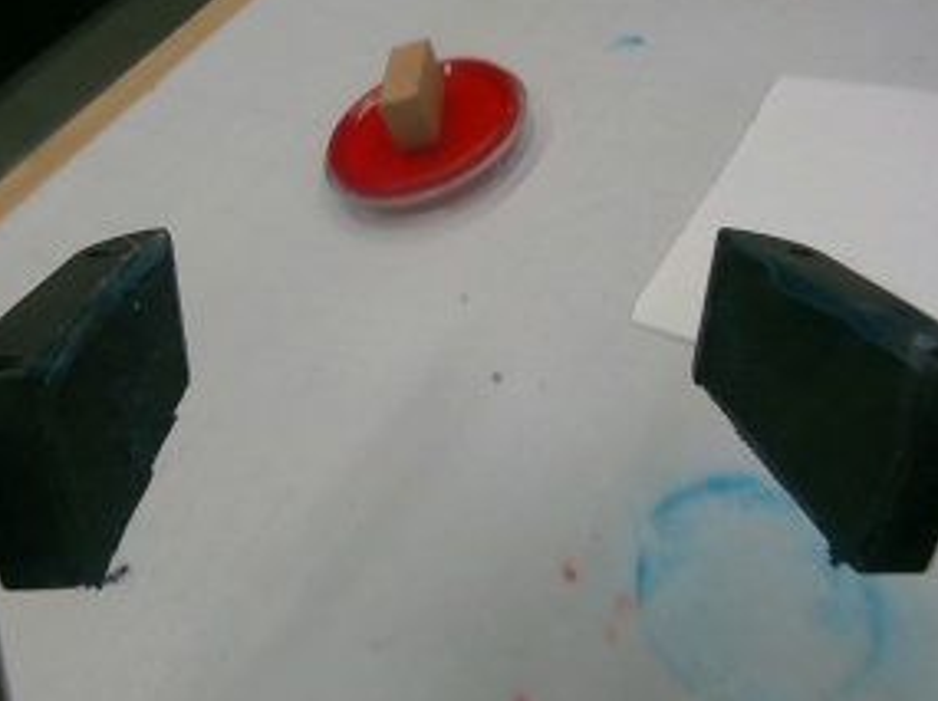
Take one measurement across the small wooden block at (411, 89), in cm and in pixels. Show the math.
True size ≈ 3.9 cm
Edge pixels: (411, 44), (411, 149)
Apparent size = 149 − 44 = 105 px
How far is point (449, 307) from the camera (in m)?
0.224
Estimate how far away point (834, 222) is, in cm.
19.2
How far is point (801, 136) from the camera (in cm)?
21.5
